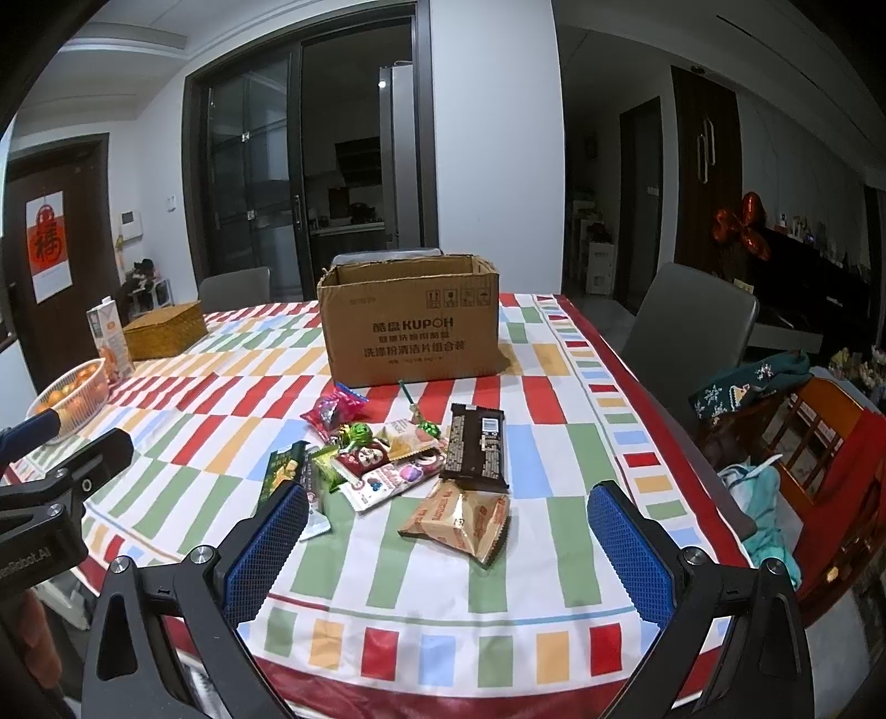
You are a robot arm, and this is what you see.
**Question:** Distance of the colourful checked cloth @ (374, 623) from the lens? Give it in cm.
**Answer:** 18.8 centimeters.

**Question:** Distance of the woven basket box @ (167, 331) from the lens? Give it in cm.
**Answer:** 60.2 centimeters.

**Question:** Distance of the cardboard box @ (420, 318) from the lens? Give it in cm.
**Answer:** 42.5 centimeters.

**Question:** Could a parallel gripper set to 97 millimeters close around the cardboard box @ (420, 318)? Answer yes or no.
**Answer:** No.

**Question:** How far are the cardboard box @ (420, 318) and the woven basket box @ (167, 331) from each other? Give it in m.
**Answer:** 0.656 meters.

